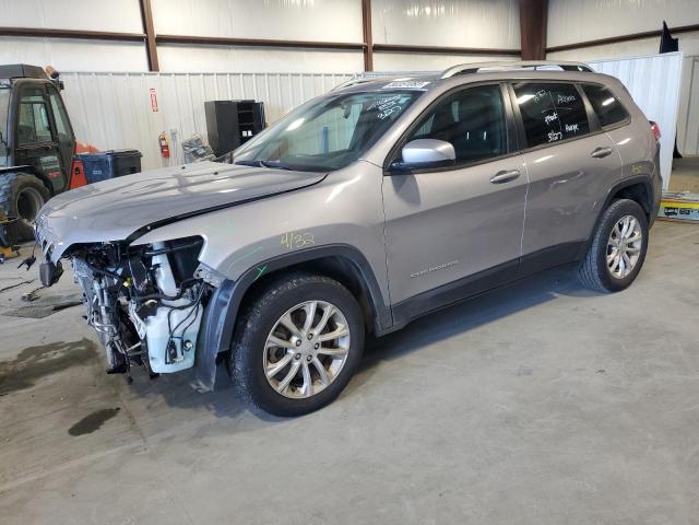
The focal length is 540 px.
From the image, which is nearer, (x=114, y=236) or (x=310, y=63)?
(x=114, y=236)

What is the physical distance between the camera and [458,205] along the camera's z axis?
3074 mm

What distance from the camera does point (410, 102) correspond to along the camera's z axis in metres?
3.09

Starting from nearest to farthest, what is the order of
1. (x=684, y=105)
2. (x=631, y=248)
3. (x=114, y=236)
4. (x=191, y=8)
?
1. (x=114, y=236)
2. (x=631, y=248)
3. (x=191, y=8)
4. (x=684, y=105)

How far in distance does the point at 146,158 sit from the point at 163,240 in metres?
8.53

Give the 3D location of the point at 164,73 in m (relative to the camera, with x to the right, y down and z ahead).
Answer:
(-3.45, -3.52, 10.03)

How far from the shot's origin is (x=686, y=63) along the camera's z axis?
12773 millimetres

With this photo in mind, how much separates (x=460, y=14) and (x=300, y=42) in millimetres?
5309

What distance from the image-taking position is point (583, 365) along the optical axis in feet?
10.5

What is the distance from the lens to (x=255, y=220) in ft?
8.16

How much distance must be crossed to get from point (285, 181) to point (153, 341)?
102cm

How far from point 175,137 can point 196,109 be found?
2.24 ft

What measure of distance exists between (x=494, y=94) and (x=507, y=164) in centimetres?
45

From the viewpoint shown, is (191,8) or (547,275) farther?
(191,8)

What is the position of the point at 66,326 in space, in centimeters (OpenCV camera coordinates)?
(-222, 50, 420)

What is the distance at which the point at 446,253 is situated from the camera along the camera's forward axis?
3.11 meters

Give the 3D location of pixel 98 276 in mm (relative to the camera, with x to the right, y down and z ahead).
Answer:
(-1236, 67, 2650)

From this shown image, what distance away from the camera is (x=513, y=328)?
3.74 meters

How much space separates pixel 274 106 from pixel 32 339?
8.19 metres

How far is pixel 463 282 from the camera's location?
325 centimetres

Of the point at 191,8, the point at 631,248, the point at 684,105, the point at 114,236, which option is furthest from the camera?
the point at 684,105

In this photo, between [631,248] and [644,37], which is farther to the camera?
[644,37]

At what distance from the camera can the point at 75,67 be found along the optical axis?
9789 mm
